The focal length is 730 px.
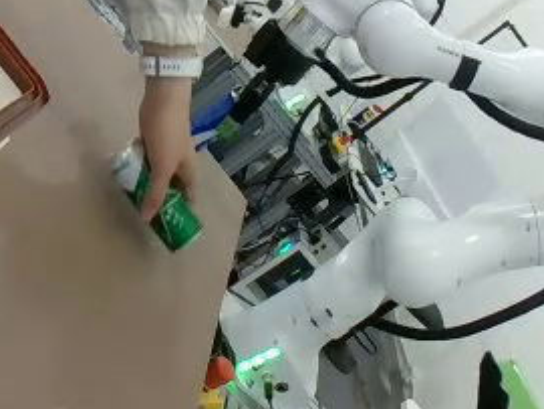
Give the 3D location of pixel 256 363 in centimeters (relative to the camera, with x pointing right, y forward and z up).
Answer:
(-2.3, 112.6, -24.9)

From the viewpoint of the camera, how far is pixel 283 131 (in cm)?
282.0

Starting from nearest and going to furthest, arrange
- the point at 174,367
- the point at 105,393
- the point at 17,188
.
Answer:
1. the point at 105,393
2. the point at 17,188
3. the point at 174,367

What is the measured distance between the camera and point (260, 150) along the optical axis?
115.03 inches

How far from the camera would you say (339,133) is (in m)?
3.13

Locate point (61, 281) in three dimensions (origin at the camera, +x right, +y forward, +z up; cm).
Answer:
(-19.8, 66.6, -7.3)

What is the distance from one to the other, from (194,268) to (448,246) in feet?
1.17

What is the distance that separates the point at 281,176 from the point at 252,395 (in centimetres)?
197.7

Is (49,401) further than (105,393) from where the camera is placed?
No

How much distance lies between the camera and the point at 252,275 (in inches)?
131.73

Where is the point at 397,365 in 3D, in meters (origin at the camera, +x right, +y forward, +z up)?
(0.796, 4.478, -1.012)

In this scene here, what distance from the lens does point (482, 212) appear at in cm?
103.6

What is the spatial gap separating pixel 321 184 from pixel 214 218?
6.406 ft

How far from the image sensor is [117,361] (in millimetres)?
669

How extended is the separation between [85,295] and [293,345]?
51.2 cm

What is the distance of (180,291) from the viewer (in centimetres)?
85.8

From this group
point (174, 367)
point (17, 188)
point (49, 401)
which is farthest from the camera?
point (174, 367)

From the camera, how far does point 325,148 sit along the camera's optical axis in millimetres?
2964

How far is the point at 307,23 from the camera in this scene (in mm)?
996

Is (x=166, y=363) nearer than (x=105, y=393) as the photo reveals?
No

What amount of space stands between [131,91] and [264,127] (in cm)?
179.5

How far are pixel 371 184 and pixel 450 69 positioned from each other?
2.23 metres
